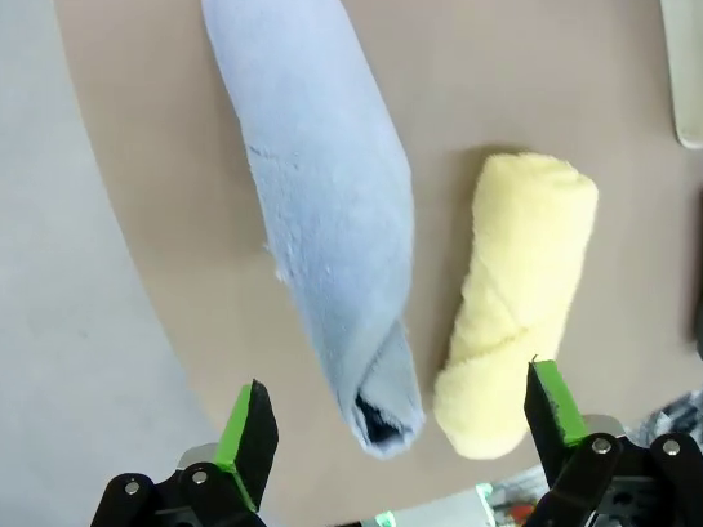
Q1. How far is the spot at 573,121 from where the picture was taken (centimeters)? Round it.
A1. 35 cm from the camera.

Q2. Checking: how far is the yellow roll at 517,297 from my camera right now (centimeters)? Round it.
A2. Its depth is about 31 cm.

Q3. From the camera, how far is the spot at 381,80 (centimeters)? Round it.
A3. Somewhere near 29 cm.

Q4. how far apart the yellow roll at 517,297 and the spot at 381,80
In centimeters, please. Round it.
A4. Just about 17 cm.

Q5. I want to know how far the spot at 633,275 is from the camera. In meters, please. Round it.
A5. About 0.44 m from the camera.

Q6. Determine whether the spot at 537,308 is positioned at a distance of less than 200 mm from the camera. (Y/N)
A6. N

